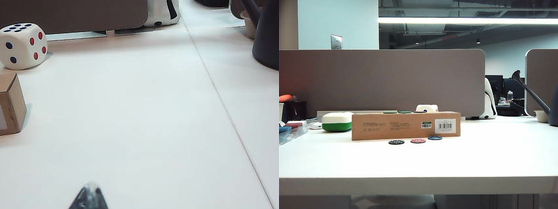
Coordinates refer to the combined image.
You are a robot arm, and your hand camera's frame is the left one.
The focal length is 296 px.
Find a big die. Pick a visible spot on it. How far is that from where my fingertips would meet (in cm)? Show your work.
Where the fingertips would meet: pixel (91, 188), depth ~ 9.6 cm
Big die: pixel (22, 46), depth ~ 60.7 cm
Forward = object depth - fingertip depth = 60.7 - 9.6 = 51.1 cm
Right of the fingertips ~ -18.8 cm
Down from the fingertips ~ -9.2 cm
Total distance = sqrt(forward**2 + right**2 + down**2) = sqrt(51.1**2 + (-18.8)**2 + (-9.2)**2) = 55.2 cm
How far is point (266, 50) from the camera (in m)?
0.532
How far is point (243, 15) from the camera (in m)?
0.681
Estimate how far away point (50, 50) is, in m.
0.730
